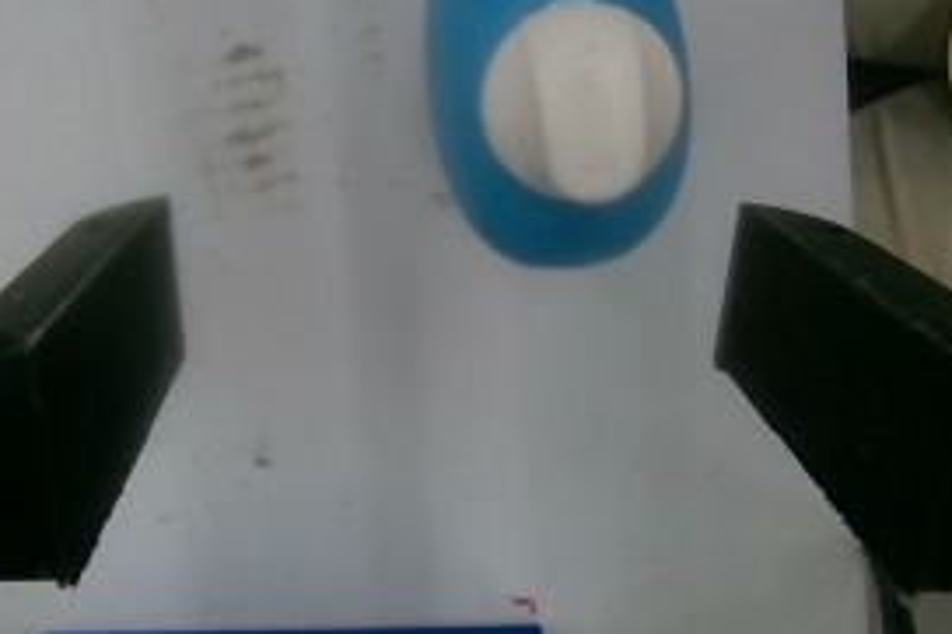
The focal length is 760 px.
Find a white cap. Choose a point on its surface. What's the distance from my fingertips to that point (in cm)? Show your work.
Where the fingertips would meet: at (440, 271), depth ~ 11.4 cm
White cap: at (582, 89), depth ~ 11.8 cm
Ahead = object depth - fingertip depth = 11.8 - 11.4 = 0.4 cm
Right of the fingertips ~ 2.3 cm
Down from the fingertips ~ -2.8 cm
Straight-line distance = sqrt(ahead**2 + right**2 + down**2) = sqrt(0.4**2 + 2.3**2 + (-2.8)**2) = 3.6 cm
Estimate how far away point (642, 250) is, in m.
0.31
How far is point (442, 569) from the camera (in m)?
0.34
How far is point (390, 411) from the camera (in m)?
0.34
